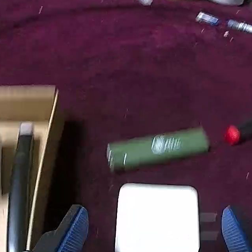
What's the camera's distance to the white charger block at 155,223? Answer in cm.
~13.9 centimetres.
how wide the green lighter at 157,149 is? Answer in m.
~0.021 metres.
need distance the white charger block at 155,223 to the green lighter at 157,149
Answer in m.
~0.061 metres.
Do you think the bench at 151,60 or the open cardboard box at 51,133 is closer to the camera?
The open cardboard box.
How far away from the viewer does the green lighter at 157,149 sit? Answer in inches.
~7.2 inches.
